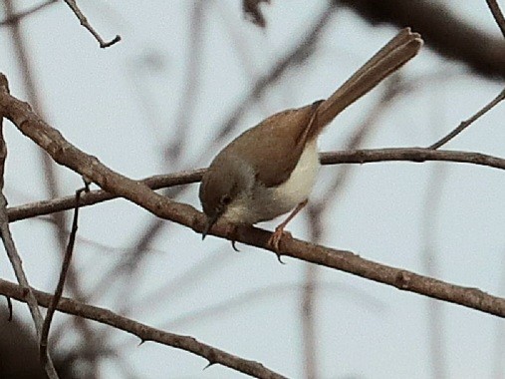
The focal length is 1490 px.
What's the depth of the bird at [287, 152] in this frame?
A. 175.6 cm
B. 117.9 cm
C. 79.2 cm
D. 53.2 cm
D
